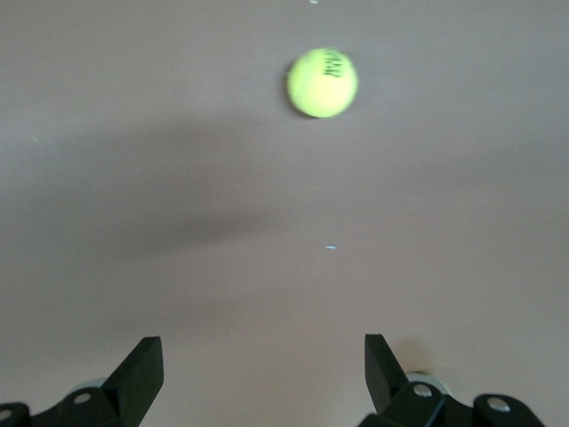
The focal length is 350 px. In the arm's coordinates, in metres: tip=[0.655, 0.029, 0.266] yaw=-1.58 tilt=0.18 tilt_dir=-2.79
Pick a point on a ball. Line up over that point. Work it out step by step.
Ball: at (322, 83)
Spot straight below the gripper: (261, 203)
Gap right in the picture ~ 0.062 m
Gap up in the picture ~ 0.133 m
Picture right, in the arm's axes = (cos(yaw), sin(yaw)) = (cos(-1.58), sin(-1.58)) = (-0.009, -1.000)
Picture up, in the arm's axes = (-sin(yaw), cos(yaw)) = (1.000, -0.009)
Move = gap right * picture right + gap up * picture up = 0.062 * (-0.009, -1.000) + 0.133 * (1.000, -0.009) = (0.132, -0.063) m
New position = tip + move = (0.655, 0.029) + (0.132, -0.063) = (0.787, -0.034) m
Distance to move = sqrt(0.132**2 + (-0.063)**2) = 0.146 m
Lined up to begin with (within 0.02 m)? 0.146 >= 0.02, so no
